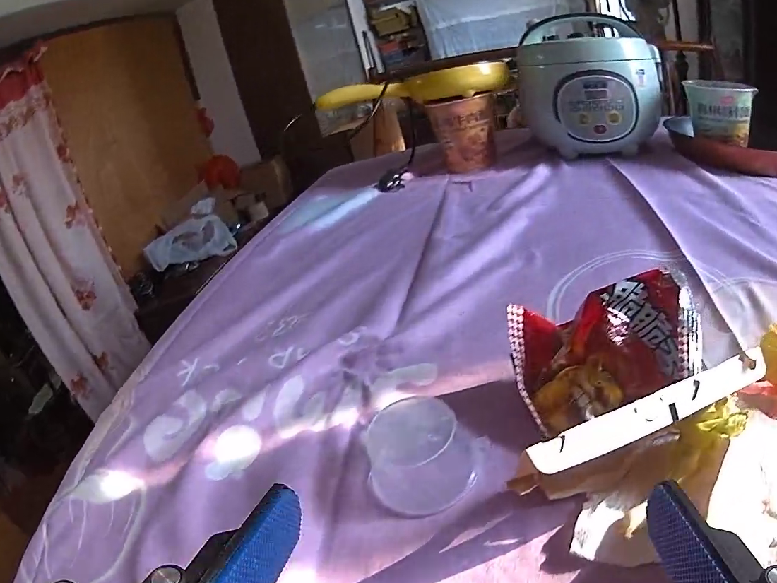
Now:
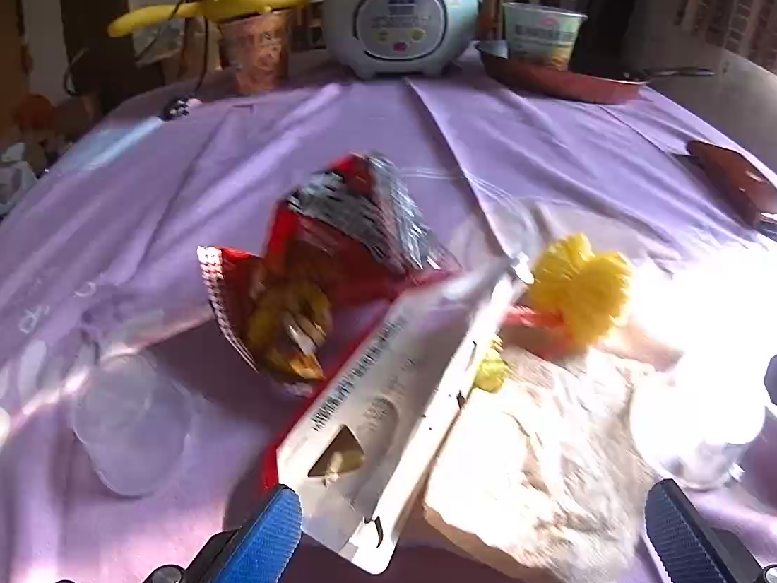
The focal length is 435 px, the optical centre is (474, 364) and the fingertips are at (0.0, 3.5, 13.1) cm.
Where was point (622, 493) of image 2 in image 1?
out of view
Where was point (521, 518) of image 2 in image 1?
[761, 538]
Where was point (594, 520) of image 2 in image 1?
out of view
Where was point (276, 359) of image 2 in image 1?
[559, 423]
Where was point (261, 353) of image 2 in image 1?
[546, 414]
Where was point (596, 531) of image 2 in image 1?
out of view
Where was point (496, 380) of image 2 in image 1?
[739, 429]
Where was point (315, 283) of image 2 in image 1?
[608, 371]
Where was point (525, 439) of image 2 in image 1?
[764, 477]
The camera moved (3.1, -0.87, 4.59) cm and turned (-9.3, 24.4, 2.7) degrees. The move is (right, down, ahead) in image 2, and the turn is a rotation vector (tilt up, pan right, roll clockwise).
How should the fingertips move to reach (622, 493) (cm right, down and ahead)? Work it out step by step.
In image 1: out of view, so can't triangulate
Estimated depth ≈ 14.3 cm
Right of the camera ≈ 5.2 cm
Down from the camera ≈ 4.6 cm
Offset = (right, down, depth) - fingertips = (5.2, 4.6, 14.3) - (0.0, 3.5, 13.1) = (5.2, 1.1, 1.2) cm
Would the fingertips close on that exact spot? no
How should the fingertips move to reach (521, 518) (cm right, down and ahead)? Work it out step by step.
In image 1: (761, 538)
Lens distortion: too large to triangulate
Estimated depth ≈ 11.7 cm
Right of the camera ≈ 1.3 cm
Down from the camera ≈ 4.4 cm
Offset = (right, down, depth) - fingertips = (1.3, 4.4, 11.7) - (0.0, 3.5, 13.1) = (1.3, 0.9, -1.4) cm
Would the fingertips close on that exact spot? yes
